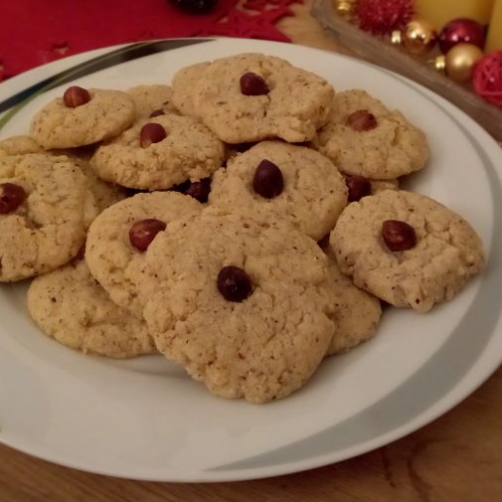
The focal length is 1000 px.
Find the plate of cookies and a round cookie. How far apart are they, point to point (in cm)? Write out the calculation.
Plate of cookies: at (201, 257), depth ≈ 38.1 cm
Round cookie: at (250, 324), depth ≈ 36.6 cm
Difference in the image plane ≈ 2.9 cm
Depth difference = 38.1 − 36.6 = 1.5 cm
Total distance = √(difference in the image plane² + depth difference²) = √(2.9² + 1.5²) = 3.3 cm
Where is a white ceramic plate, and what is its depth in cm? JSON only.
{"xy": [149, 390], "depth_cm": 36.5}
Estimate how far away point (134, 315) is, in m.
0.387
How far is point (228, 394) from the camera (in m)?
0.357
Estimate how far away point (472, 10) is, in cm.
53.8
